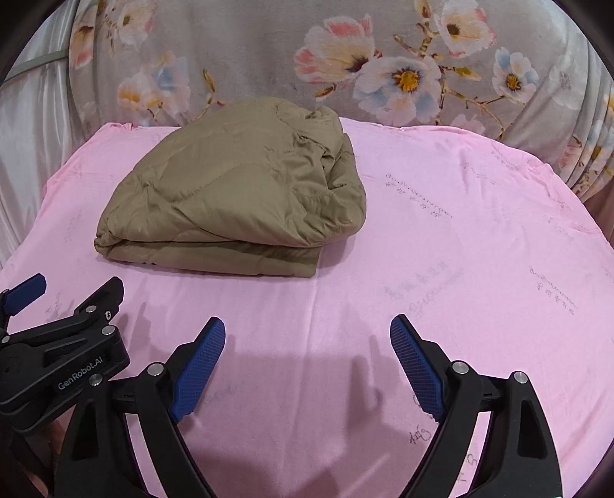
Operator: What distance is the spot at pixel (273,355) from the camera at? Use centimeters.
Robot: Approx. 13.5 cm
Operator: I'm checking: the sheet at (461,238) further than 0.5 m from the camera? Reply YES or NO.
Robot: NO
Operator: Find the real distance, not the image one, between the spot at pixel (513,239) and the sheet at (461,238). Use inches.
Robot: Approx. 3.8 in
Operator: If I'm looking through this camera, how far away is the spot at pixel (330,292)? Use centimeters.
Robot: Approx. 16.9 cm
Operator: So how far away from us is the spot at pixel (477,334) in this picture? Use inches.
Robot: Approx. 5.4 in
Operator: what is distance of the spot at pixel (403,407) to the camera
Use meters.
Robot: Approx. 0.108 m
